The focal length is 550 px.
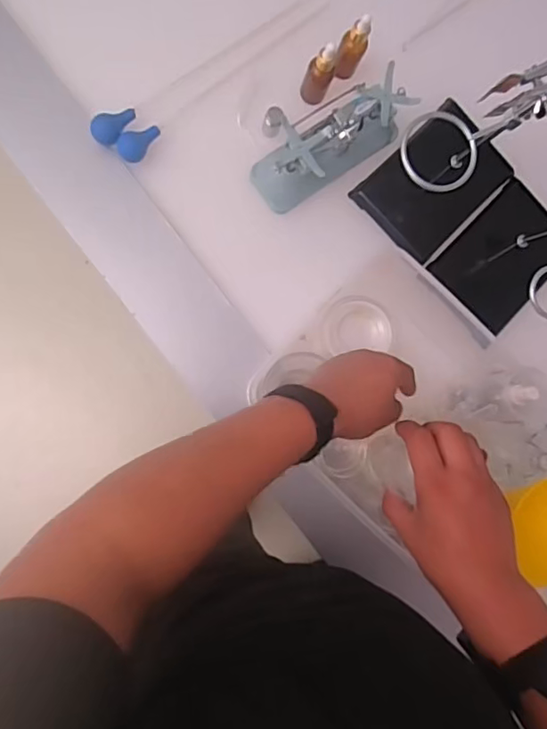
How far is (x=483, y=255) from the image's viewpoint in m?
0.812

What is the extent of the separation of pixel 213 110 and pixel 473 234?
408 mm

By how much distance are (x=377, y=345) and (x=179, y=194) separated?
0.302m

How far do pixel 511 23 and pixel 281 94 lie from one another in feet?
0.946

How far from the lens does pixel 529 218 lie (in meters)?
0.750

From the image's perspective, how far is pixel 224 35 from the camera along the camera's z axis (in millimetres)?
740

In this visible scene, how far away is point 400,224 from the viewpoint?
0.853 meters

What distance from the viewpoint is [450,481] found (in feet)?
1.489

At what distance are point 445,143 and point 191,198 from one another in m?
0.333

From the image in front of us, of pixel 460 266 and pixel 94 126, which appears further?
pixel 460 266

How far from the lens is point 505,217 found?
2.523ft

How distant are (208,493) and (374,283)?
0.394 m

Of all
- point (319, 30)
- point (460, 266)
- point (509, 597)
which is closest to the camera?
point (509, 597)

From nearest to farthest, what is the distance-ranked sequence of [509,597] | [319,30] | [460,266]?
[509,597] → [319,30] → [460,266]

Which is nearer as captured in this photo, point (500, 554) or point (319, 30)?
point (500, 554)

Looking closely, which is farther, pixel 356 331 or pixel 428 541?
pixel 356 331

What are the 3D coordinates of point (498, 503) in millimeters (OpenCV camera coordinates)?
(191, 118, 472)

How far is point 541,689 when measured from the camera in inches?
15.11

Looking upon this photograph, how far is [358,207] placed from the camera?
704 mm

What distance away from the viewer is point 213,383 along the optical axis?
657mm

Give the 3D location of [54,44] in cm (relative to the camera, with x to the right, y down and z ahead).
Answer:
(-26.7, -39.1, 67.8)

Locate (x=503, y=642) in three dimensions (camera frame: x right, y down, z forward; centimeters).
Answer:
(17.2, 20.7, 41.5)

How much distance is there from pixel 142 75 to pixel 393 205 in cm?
39.8
